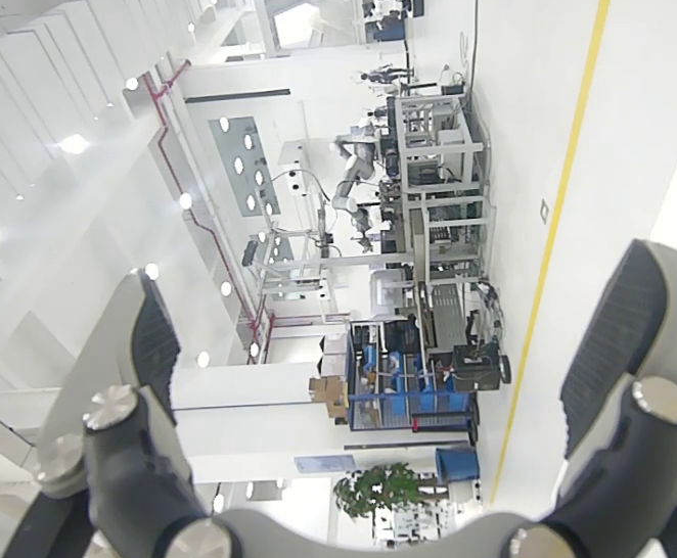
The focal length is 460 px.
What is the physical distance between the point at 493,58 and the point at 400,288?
8.502 ft

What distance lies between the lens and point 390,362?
6.034 m

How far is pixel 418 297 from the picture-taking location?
15.734 ft

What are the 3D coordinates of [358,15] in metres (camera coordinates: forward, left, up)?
(6.330, -0.317, 3.895)

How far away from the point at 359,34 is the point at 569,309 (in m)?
5.630

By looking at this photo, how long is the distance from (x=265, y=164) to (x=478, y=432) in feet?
16.442

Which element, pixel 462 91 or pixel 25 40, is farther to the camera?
pixel 462 91

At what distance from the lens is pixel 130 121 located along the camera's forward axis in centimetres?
572.6

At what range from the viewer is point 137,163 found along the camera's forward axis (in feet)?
19.487

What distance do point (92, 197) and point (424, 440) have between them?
505.7 centimetres

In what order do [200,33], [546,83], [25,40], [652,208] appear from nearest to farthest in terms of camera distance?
1. [652,208]
2. [546,83]
3. [25,40]
4. [200,33]

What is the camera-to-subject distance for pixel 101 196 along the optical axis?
5105 mm

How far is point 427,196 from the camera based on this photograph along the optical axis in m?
4.479

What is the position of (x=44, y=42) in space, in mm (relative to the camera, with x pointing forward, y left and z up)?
(3973, 2510, 2066)

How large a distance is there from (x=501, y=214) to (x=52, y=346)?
4919mm

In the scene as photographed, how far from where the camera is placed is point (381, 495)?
665.5 cm

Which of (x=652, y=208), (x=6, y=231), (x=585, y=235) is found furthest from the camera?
(x=6, y=231)

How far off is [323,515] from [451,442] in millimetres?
2731

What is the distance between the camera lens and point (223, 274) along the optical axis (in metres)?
7.735

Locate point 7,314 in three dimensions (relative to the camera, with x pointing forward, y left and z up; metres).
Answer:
(4.375, 2.922, -0.278)

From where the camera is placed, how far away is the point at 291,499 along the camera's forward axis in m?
7.882

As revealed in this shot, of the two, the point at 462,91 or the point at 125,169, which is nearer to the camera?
the point at 462,91
